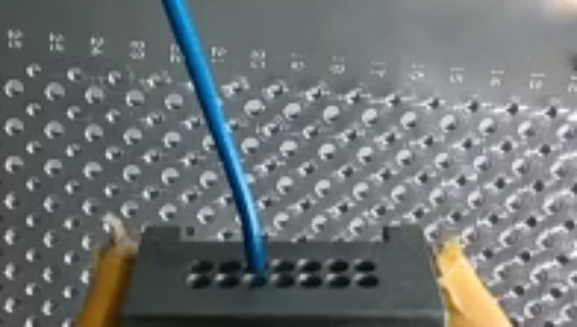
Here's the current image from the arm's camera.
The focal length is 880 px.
Work out how far point (45, 131) is from the camera's viewpoint. 44.6cm.
Please report the distance between the lens and point (316, 169). 45.7cm.
Depth of point (551, 278) from the viewer? 48.1cm.
What's the distance from my viewpoint to point (328, 192)? 46.2cm.
Taking 80cm as the threshold, is point (419, 113) beyond it from the camera? Answer yes or no. No.
Not the pixel distance, the real one: how far is point (551, 278) from point (410, 219)? 8.5cm.
